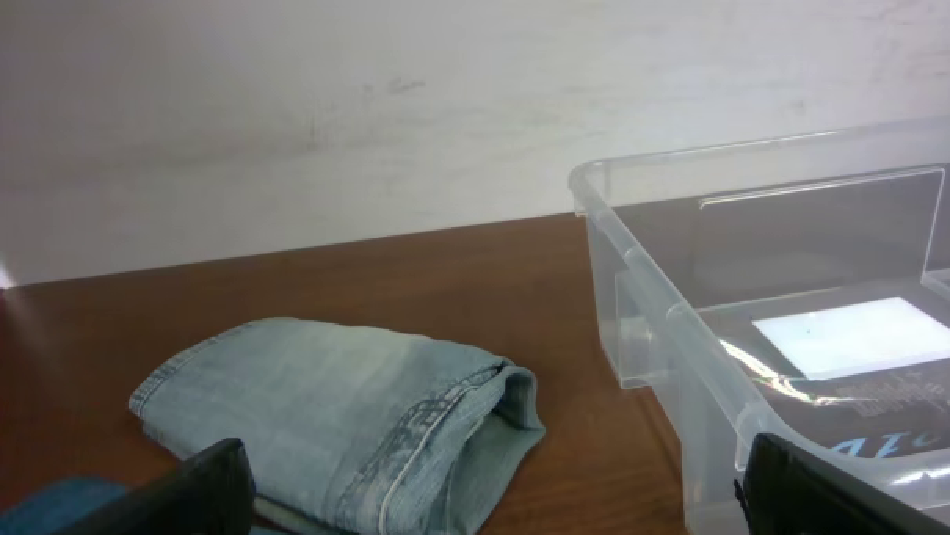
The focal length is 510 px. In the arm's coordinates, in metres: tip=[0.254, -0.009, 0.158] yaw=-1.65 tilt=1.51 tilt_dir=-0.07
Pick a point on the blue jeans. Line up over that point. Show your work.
Blue jeans: at (46, 513)
Spot straight below the gripper: below the picture
Gap right in the picture ≈ -0.225 m
Gap up in the picture ≈ 0.084 m
Picture right, in the arm's axes = (cos(yaw), sin(yaw)) = (cos(-1.65), sin(-1.65)) = (-0.079, -0.997)
Picture up, in the arm's axes = (-sin(yaw), cos(yaw)) = (0.997, -0.079)
Move = gap right × picture right + gap up × picture up = -0.225 × (-0.079, -0.997) + 0.084 × (0.997, -0.079) = (0.102, 0.218) m
New position = tip + move = (0.254, -0.009) + (0.102, 0.218) = (0.356, 0.209) m
Length of the move = √(0.102² + 0.218²) = 0.241 m
Lined up before the move (within 0.02 m)? 0.241 ≥ 0.02, so no
